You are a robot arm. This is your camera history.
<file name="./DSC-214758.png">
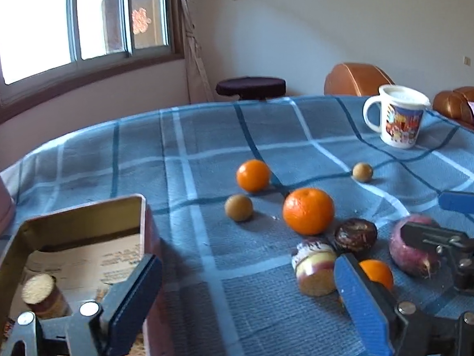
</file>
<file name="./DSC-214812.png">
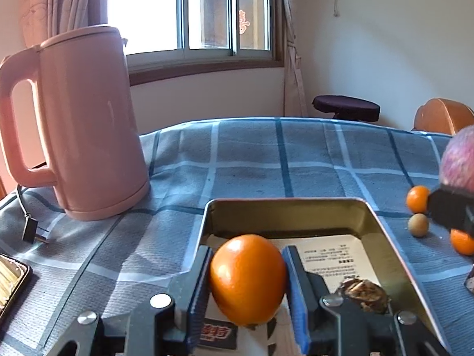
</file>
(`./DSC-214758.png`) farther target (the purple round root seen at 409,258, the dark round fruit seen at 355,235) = dark round fruit
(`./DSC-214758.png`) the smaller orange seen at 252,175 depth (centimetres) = 28
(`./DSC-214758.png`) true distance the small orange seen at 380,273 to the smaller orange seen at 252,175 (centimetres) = 18
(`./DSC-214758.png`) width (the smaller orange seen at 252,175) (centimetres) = 4
